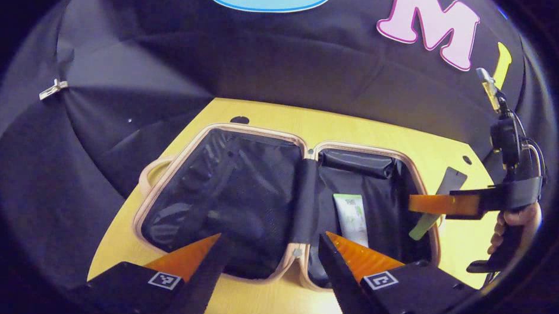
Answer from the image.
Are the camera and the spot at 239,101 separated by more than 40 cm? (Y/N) Y
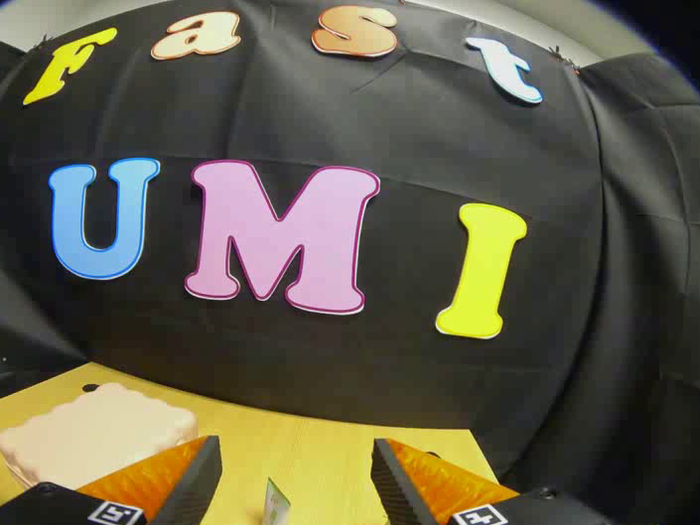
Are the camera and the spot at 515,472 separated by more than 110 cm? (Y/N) N
